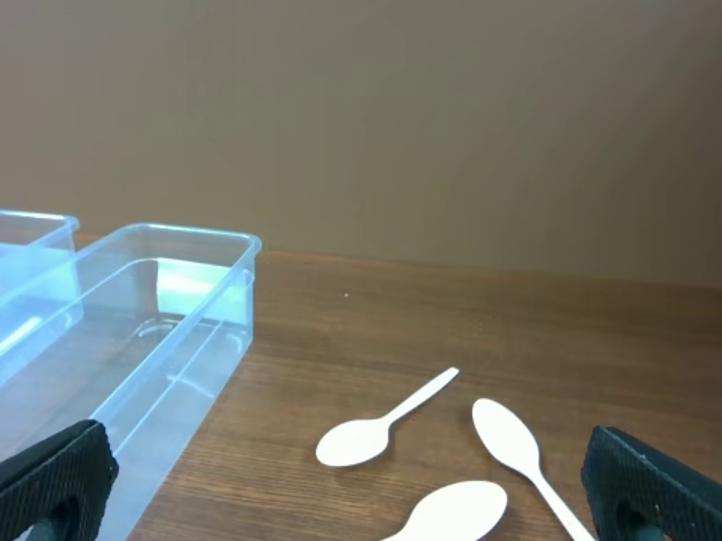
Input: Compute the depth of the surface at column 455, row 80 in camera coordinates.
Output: 53.7 centimeters.
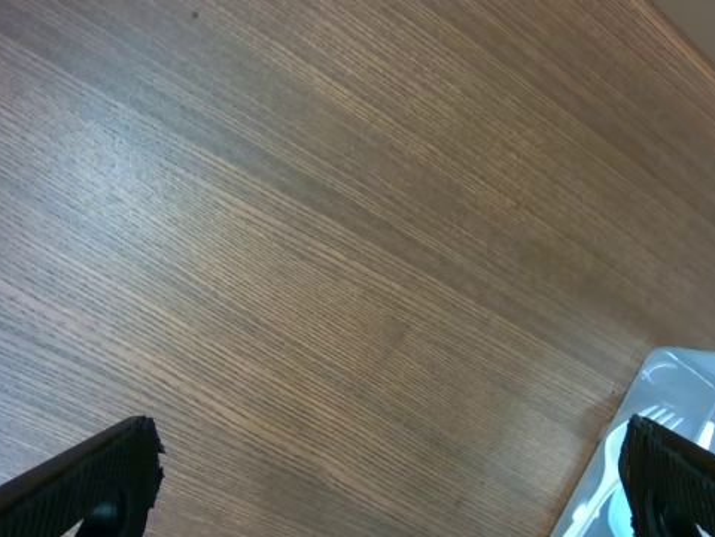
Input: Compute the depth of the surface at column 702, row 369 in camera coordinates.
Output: 31.7 centimeters.
